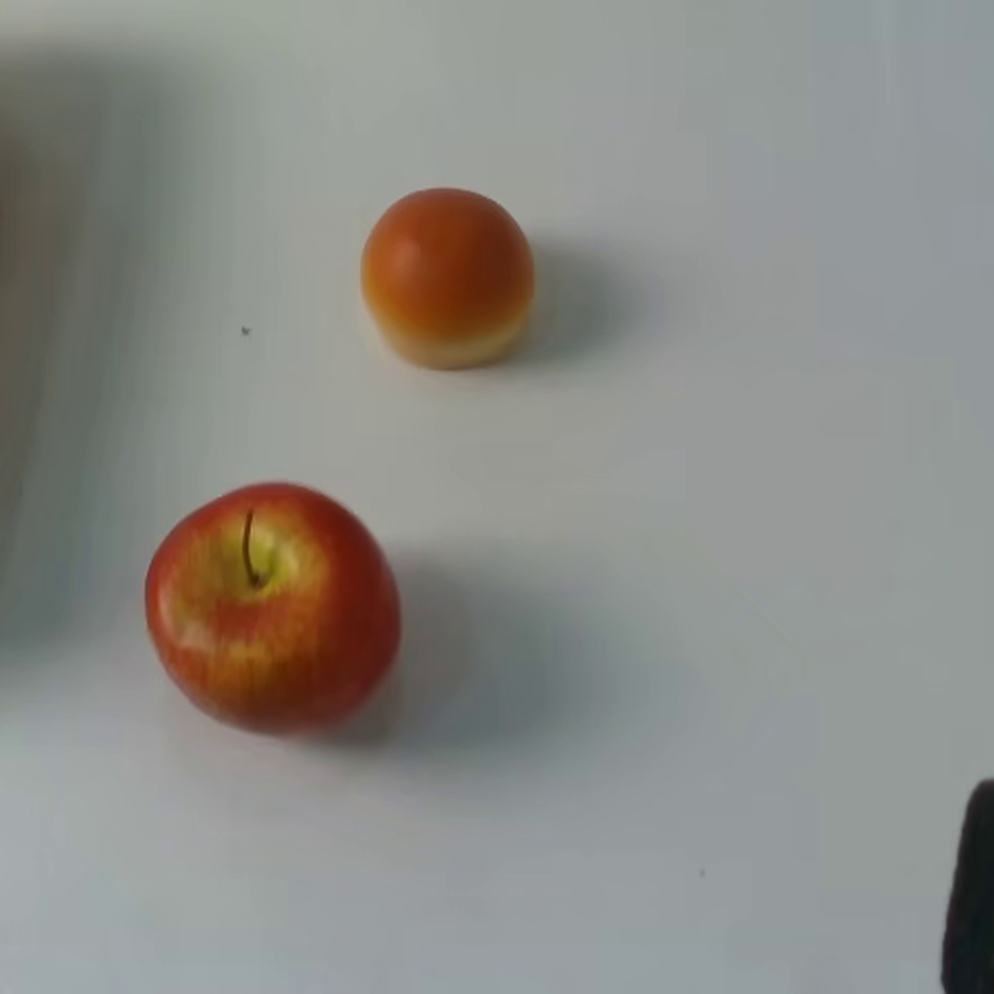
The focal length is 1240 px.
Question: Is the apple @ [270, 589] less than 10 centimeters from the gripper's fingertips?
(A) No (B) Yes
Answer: A

